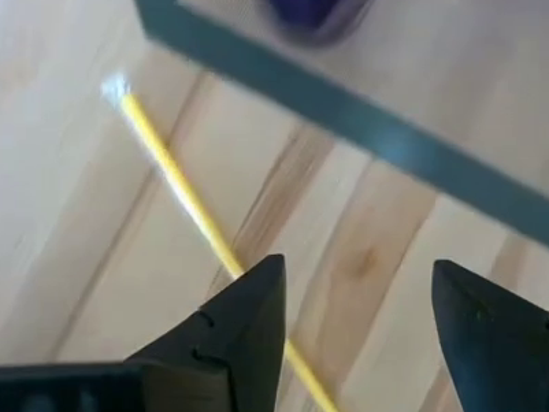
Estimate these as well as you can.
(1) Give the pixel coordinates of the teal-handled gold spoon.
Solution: teal-handled gold spoon not found
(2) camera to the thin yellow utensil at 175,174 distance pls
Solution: around 23.9 cm
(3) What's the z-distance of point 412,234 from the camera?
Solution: around 23.4 cm
